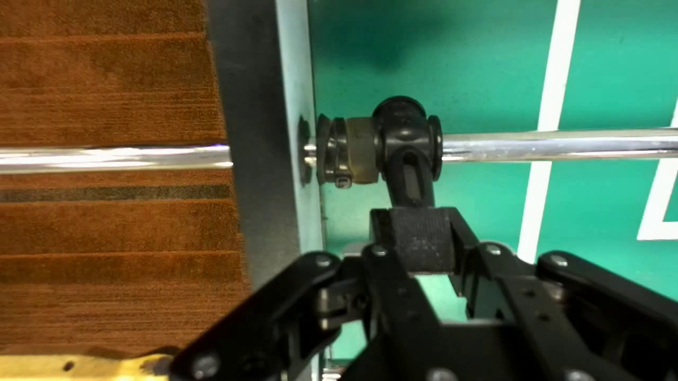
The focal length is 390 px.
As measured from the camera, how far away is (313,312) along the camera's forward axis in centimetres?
11.8

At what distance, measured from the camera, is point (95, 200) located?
43.99 inches

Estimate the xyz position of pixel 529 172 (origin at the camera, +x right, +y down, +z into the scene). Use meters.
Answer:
(0.135, -0.014, 0.278)

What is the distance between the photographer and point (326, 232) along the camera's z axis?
11.84 inches

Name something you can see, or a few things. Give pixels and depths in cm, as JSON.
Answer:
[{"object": "rubber bumper", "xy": [361, 151], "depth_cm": 18.0}, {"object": "rod", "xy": [556, 146], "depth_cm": 18.6}]

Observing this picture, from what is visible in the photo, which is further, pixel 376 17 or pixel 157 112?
pixel 157 112

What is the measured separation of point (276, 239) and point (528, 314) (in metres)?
0.110

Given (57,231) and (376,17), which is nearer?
(376,17)

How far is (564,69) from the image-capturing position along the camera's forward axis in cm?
25.0

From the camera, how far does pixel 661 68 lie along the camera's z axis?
249 mm

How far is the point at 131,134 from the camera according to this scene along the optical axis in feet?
3.452

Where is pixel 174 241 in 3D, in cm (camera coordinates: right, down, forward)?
(-50.0, 14.6, 116.3)

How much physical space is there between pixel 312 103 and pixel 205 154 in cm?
8.6

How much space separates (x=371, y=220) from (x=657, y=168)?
24.4cm

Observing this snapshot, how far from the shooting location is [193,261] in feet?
3.893

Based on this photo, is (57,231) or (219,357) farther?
(57,231)

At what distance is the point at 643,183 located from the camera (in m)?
0.280

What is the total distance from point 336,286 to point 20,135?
50.86 inches
